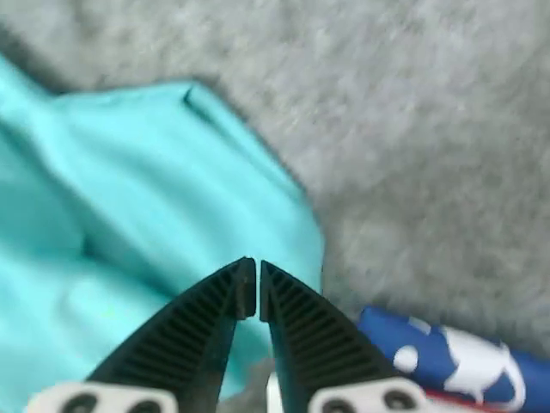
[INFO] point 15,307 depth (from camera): 17.4 cm.
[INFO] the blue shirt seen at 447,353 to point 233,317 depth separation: 4.6 cm.
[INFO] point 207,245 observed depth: 15.9 cm.
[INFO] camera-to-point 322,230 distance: 15.8 cm.
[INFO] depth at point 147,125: 13.7 cm.
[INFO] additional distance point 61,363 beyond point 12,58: 5.2 cm.
